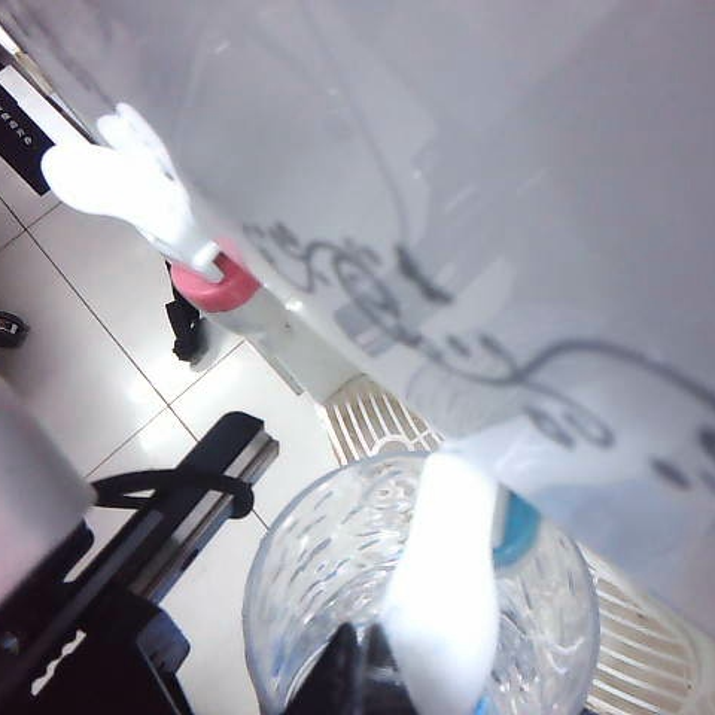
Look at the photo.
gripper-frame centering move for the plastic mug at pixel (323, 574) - 19 mm to the left / 69 mm down.
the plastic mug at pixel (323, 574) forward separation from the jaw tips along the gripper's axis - 67 mm.
